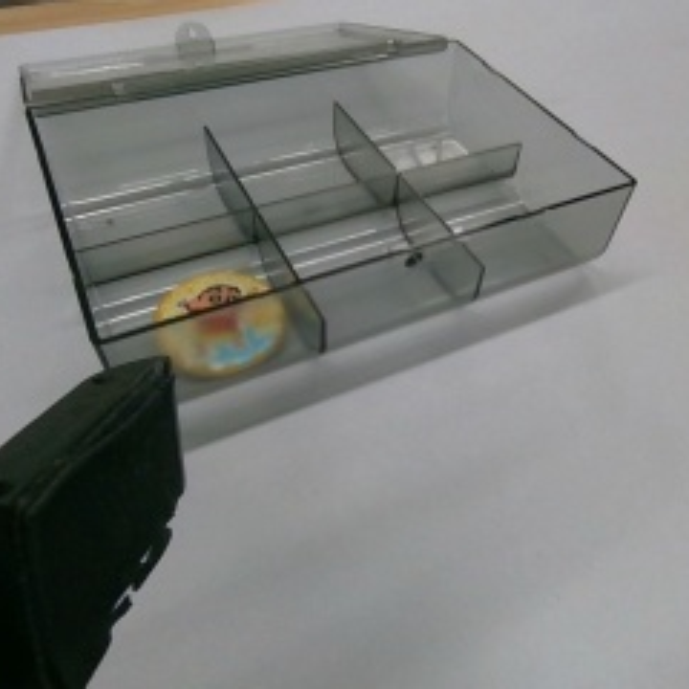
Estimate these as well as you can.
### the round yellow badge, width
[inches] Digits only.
1.4

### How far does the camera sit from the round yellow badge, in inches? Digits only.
7.2

